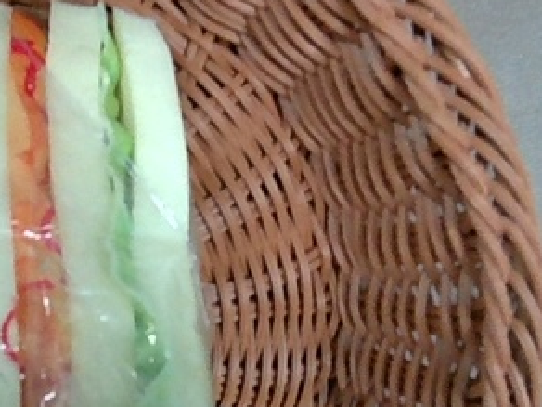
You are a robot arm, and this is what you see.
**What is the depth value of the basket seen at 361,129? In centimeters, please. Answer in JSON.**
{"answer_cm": 17.8}

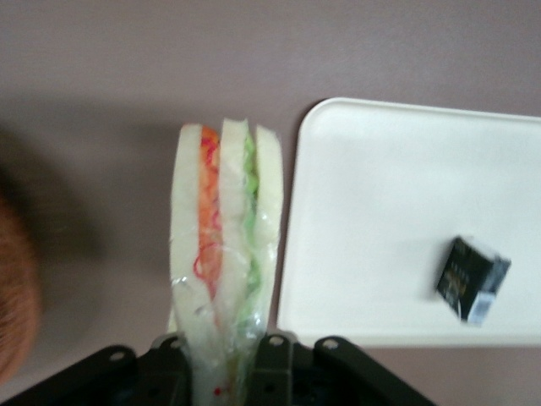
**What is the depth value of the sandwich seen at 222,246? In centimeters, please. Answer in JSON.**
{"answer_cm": 13.4}

